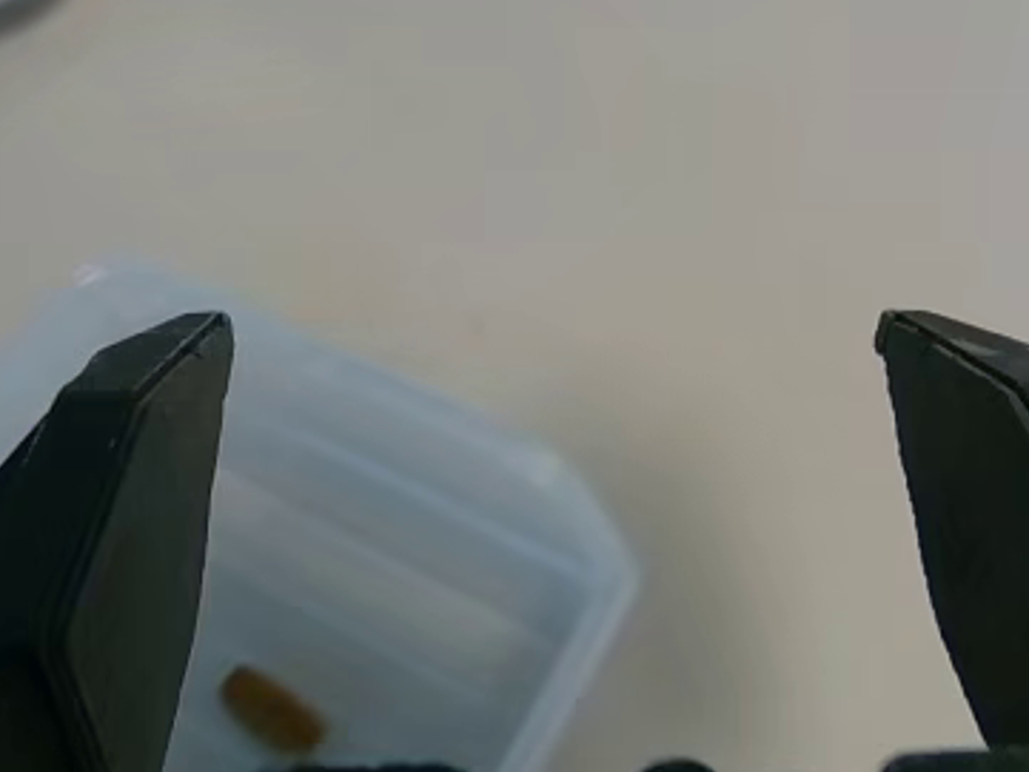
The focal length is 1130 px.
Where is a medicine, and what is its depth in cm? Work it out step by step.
Pixel: (257, 707)
Edges: (227, 680), (315, 748)
Apparent size = sqrt((315 - 227)^2 + (748 - 680)^2) = 111 px
True size ≈ 2.0 cm
Depth = focal length * true size / apparent size = 1130 * 2.0 / 111 = 20.4 cm
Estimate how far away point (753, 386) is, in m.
0.218
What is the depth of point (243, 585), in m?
0.206
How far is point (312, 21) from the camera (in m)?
0.315
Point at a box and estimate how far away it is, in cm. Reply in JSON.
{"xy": [426, 517], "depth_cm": 21.0}
